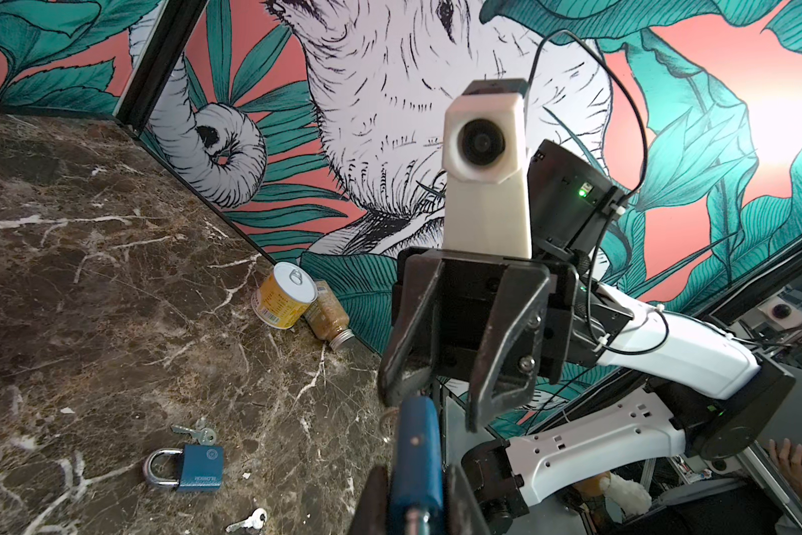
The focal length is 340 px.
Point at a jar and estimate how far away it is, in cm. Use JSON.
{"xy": [326, 316], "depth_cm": 54.8}
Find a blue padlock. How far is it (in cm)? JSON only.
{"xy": [203, 458], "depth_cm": 31.5}
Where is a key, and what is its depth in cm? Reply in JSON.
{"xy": [256, 521], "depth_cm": 32.5}
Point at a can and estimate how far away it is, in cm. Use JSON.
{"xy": [286, 293], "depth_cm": 48.1}
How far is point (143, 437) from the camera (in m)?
0.304
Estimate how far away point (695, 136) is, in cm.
55.4
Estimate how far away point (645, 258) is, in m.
0.639
